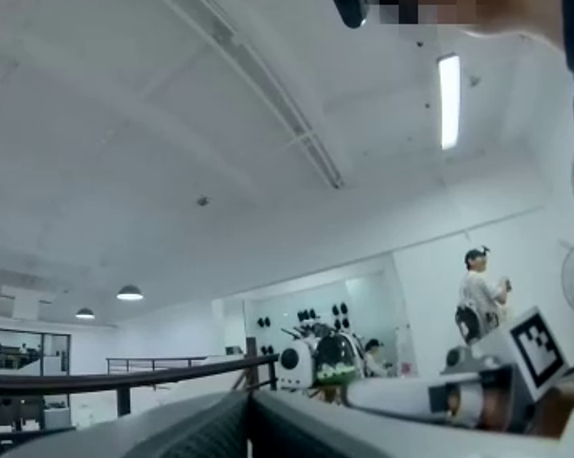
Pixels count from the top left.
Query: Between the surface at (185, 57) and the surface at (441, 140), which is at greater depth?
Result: surface at (441, 140)
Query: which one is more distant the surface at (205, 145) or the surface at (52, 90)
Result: surface at (205, 145)
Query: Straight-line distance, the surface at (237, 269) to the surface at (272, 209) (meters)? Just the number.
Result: 1.31
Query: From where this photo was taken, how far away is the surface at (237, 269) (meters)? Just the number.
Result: 4.48
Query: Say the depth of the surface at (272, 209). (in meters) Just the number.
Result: 4.53
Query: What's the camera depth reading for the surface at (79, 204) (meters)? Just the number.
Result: 3.25
